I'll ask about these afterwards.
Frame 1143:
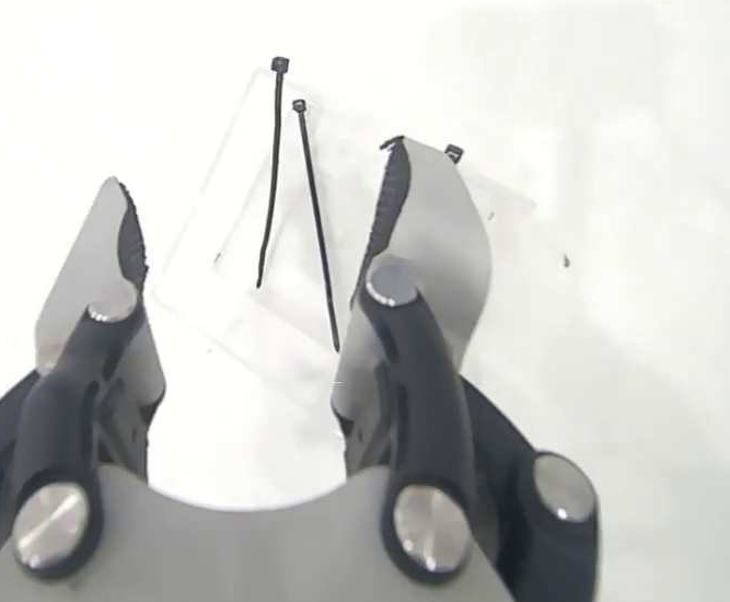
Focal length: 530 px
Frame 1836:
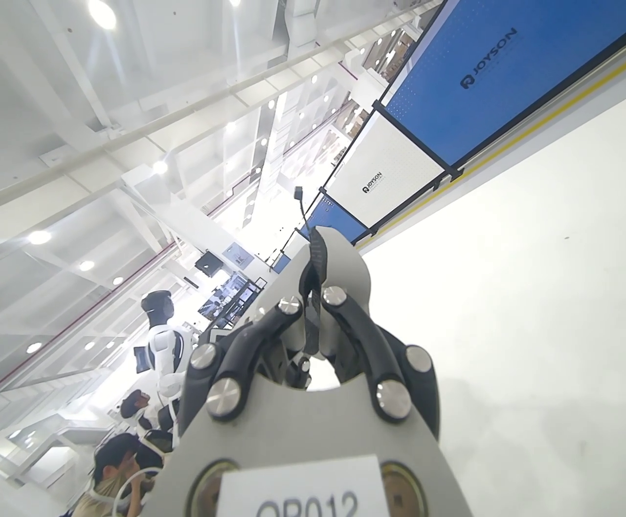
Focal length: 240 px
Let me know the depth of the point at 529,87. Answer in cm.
Approximately 151.6cm
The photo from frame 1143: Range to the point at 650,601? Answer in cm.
Approximately 21.3cm
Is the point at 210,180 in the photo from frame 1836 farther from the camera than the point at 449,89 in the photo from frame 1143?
Yes
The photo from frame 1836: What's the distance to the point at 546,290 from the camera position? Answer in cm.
Approximately 19.8cm
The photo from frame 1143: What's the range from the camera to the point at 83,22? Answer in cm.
Approximately 18.2cm
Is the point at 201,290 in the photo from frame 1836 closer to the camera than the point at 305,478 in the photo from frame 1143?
No
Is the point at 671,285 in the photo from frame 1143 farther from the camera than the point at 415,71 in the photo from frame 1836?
No
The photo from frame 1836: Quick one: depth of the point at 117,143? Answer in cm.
Approximately 413.8cm
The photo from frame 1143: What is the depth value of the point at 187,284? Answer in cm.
Approximately 21.1cm
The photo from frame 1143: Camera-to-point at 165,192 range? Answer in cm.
Approximately 20.0cm
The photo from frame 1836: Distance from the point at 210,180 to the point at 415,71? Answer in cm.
Approximately 611.6cm
